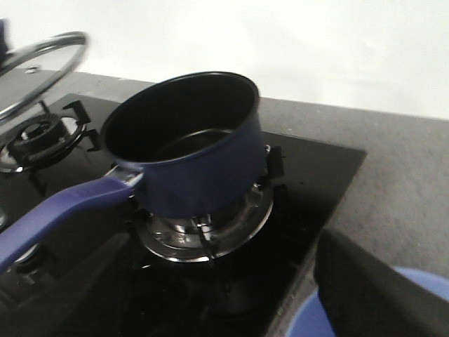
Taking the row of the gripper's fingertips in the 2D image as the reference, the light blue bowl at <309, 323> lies below it.
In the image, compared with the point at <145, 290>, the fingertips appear higher.
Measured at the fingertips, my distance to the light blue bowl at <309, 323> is 17cm.
